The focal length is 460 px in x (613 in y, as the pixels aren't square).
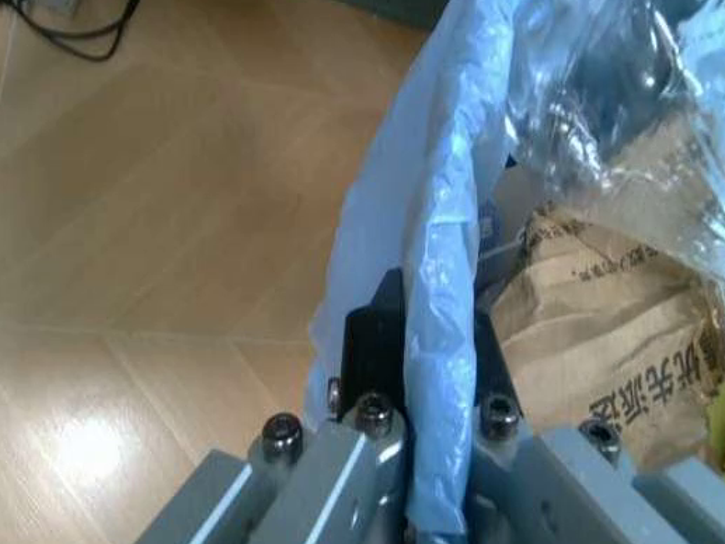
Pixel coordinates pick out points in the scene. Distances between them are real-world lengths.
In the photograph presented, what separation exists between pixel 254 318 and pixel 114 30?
48.9 cm

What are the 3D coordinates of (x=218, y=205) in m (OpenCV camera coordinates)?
(-0.265, -0.091, 0.847)

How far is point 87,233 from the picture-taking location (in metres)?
0.775

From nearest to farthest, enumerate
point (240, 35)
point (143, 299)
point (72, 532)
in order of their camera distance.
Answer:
point (72, 532), point (143, 299), point (240, 35)

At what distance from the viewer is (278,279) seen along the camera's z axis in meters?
0.845

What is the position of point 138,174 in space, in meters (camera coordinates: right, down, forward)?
(-0.398, -0.129, 0.821)

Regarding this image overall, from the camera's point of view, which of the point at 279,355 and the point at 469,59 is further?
the point at 279,355

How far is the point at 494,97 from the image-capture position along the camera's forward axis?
110mm

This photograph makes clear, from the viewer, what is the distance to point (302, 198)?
0.898m

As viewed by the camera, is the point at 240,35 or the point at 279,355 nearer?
the point at 279,355

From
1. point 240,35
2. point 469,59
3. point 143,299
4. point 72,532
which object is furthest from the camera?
point 240,35

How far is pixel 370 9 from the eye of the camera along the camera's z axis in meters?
1.045

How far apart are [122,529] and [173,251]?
0.343m

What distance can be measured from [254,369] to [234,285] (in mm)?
120

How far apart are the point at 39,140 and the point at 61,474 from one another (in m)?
0.421

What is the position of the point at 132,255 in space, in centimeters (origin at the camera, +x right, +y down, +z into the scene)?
(-39.2, -2.0, 78.5)

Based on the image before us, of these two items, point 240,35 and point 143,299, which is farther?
point 240,35

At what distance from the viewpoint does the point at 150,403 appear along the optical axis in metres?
0.738

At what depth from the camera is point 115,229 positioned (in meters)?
0.789

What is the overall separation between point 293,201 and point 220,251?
0.157m

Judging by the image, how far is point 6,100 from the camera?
791mm

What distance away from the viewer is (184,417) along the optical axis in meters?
0.746

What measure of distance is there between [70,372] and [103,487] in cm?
14.5
